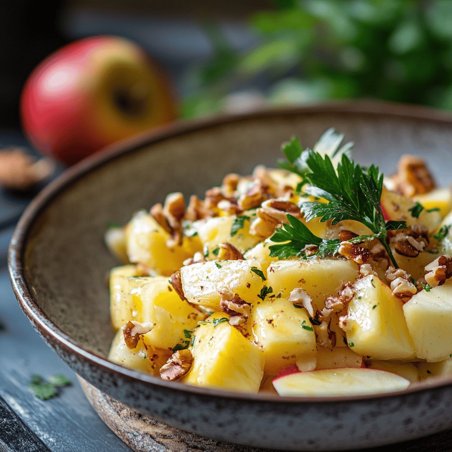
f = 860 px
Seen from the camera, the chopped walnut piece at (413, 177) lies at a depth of 15 inches.
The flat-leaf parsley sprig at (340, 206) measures 2 inches across.
